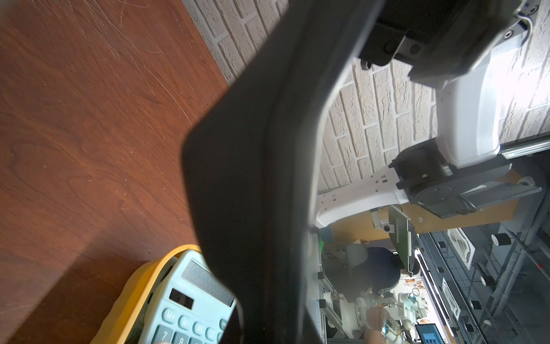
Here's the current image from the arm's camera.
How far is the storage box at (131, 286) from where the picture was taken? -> 7.7 inches.
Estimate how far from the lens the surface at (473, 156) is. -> 12.6 inches.
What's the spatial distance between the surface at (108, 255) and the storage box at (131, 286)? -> 1.7 inches.
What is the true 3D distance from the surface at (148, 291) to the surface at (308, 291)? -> 6.4 inches.
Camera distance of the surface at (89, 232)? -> 7.8 inches.
